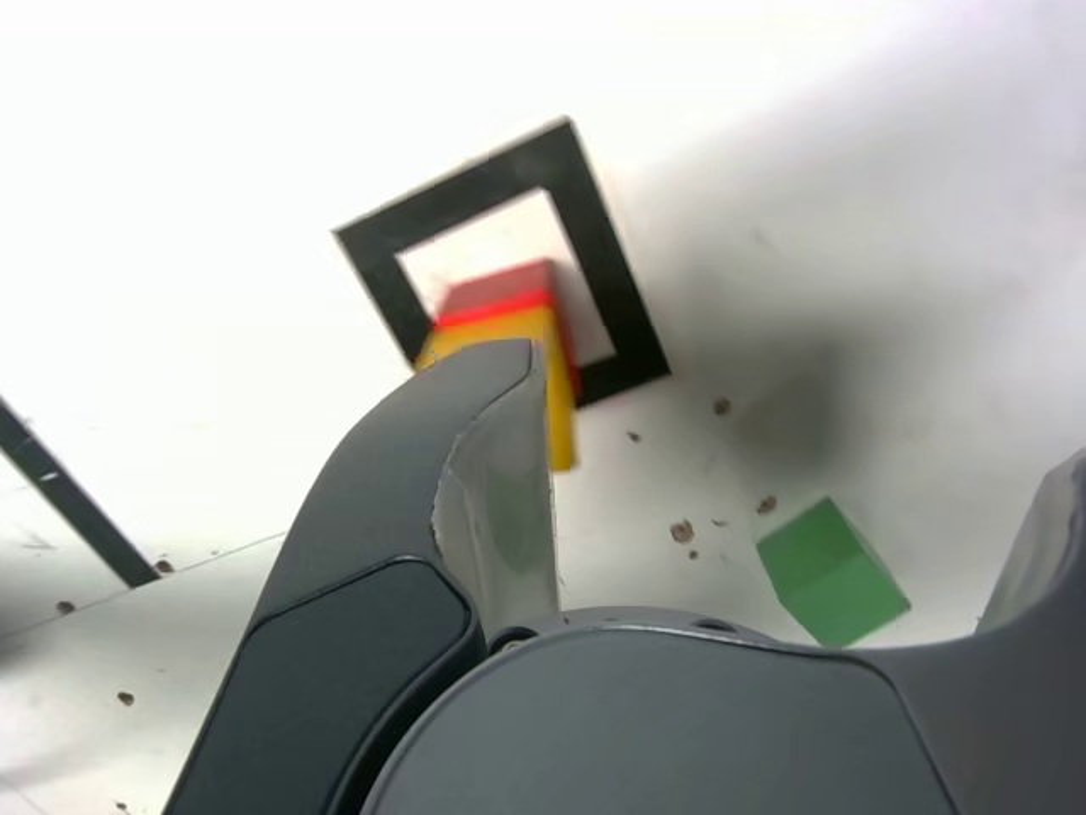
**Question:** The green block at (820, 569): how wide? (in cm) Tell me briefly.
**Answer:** I'd say 4.2 centimeters.

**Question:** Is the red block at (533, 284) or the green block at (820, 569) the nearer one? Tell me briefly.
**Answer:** the red block

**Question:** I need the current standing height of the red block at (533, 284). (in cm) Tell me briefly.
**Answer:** Its top is 3.7 centimeters up.

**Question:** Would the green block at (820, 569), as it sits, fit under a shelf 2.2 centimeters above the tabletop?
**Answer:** No

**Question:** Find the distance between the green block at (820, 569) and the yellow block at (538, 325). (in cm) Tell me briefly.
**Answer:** 16.5 centimeters

